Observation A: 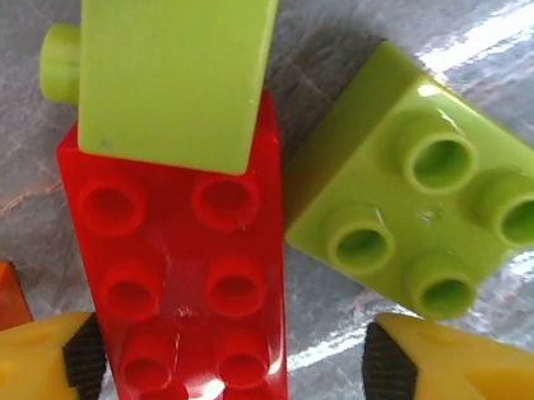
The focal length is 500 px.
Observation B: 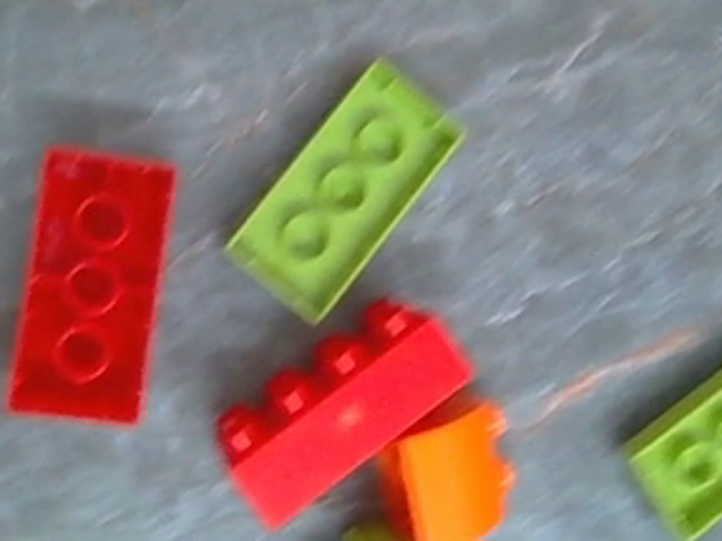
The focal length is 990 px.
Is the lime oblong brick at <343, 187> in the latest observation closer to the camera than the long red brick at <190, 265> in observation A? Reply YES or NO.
NO.
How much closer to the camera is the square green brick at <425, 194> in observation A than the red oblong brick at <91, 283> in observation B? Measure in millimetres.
167 millimetres.
